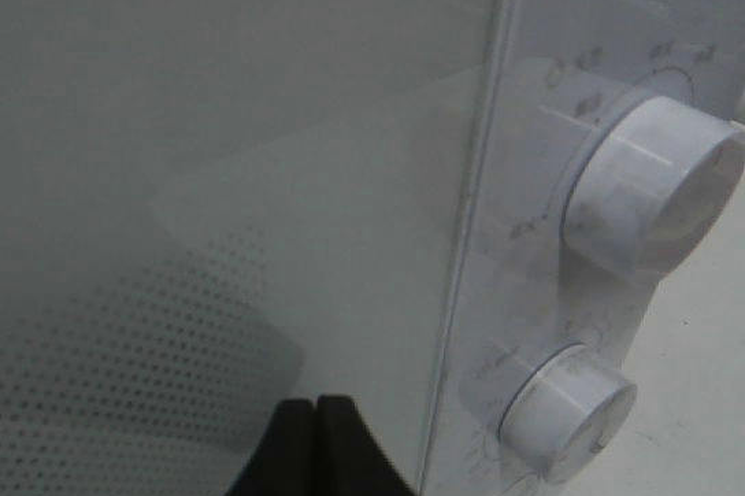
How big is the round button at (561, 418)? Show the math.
True size ≈ 3.4 cm
Edges: (527, 463), (604, 364)
Size in the image = √((604 − 527)² + (463 − 364)²) = 125 px
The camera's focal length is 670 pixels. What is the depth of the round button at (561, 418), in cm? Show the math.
Depth = focal length × true size ÷ size in the image = 670 × 3.4 ÷ 125 = 18.2 cm
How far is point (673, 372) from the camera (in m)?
0.347
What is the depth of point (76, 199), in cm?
8.3
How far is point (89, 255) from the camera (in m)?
0.088
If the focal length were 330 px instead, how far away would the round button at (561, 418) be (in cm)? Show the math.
Depth = focal length × true size ÷ size in the image = 330 × 3.4 ÷ 125 = 9.0 cm
